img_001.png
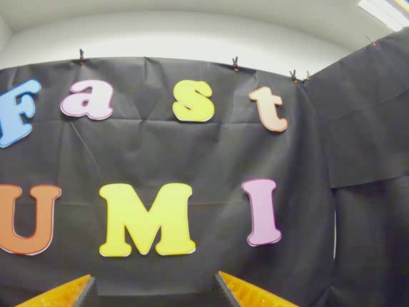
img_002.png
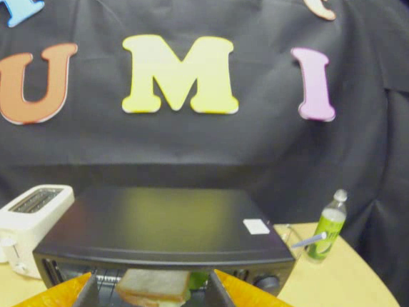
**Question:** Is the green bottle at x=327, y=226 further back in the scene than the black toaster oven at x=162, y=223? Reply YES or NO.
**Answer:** YES

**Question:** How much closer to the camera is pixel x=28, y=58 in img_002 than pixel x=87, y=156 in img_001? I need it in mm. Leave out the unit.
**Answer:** 236

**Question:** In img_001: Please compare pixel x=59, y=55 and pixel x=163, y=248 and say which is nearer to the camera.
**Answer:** pixel x=163, y=248

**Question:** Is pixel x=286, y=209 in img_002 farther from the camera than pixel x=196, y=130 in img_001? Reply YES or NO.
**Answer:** NO

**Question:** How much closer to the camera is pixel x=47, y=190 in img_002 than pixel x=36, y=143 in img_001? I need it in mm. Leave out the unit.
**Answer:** 294

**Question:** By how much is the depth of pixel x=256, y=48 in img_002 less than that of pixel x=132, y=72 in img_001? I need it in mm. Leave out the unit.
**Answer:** 347

